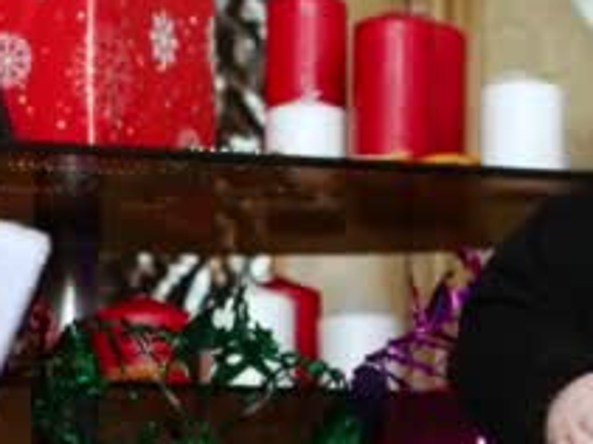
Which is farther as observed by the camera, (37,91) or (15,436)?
(15,436)

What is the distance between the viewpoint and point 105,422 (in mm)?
2196

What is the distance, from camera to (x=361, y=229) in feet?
7.76

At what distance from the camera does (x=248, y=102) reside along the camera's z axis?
2.91 m

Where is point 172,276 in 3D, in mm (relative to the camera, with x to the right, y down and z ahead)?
(-153, 68, 2934)

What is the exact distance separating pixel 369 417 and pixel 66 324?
12.9 inches

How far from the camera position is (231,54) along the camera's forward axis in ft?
9.59

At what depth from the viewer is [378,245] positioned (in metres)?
2.47

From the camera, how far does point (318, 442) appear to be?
6.69 feet

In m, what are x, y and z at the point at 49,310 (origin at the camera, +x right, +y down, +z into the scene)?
(-0.23, 0.08, 2.22)

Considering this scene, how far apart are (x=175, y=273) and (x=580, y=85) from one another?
0.55 metres

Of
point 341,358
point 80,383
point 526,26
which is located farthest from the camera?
point 526,26

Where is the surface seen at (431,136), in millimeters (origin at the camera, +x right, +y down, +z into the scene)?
(133, -85, 2318)

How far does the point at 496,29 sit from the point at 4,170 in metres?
0.98

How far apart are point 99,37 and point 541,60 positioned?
87 cm

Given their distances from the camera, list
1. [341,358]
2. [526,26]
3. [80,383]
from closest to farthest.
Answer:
[80,383]
[341,358]
[526,26]

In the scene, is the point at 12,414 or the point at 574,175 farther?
the point at 12,414

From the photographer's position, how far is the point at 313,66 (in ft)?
7.66

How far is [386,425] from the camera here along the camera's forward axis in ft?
6.80

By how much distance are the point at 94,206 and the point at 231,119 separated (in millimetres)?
698

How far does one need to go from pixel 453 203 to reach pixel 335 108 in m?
0.18

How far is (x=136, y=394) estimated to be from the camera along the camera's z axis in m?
2.08
